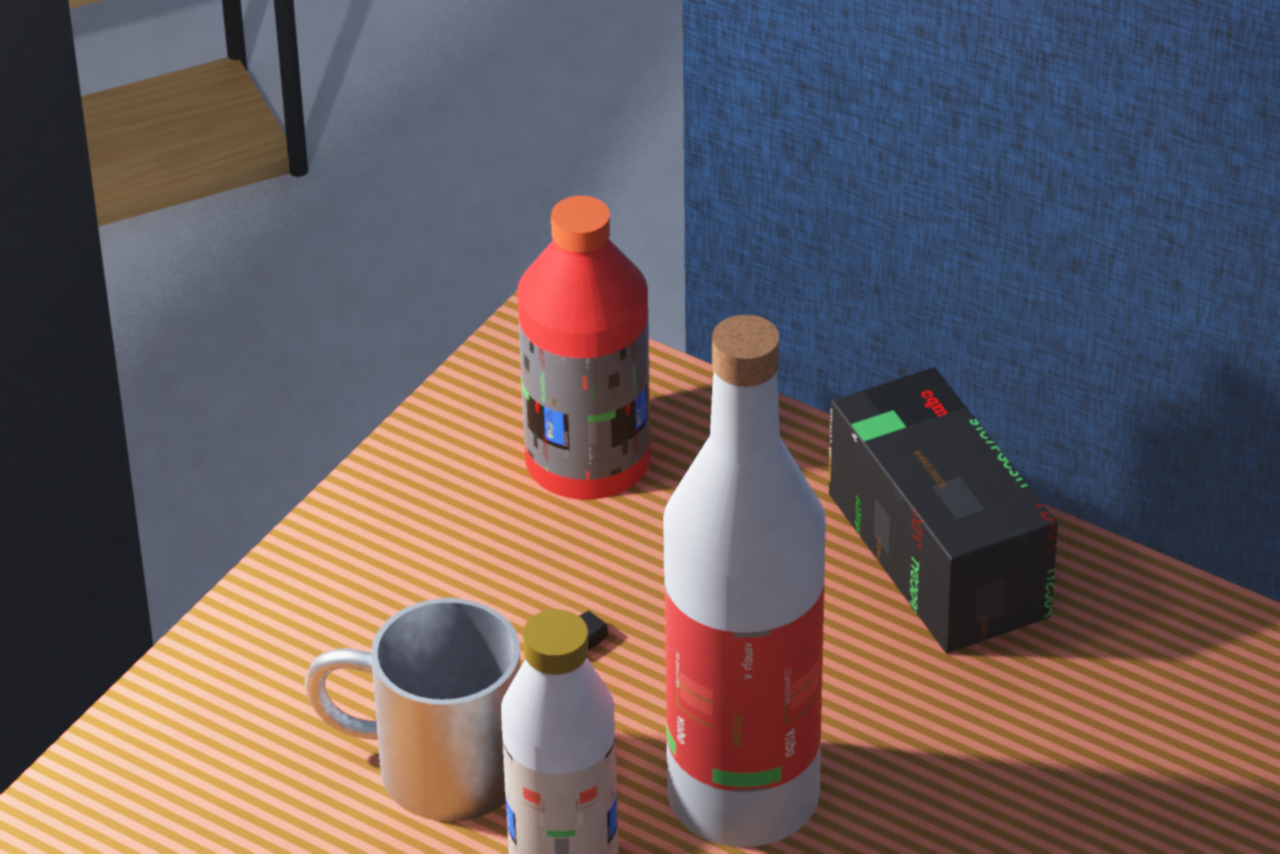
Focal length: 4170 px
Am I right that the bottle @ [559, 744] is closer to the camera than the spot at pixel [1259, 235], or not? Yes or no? Yes
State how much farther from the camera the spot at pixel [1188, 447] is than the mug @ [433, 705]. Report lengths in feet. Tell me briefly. Approximately 1.3 ft.
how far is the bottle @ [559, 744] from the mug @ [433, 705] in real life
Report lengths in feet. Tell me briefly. I get 0.3 ft.
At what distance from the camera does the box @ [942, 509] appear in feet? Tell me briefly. 7.0 ft or so.
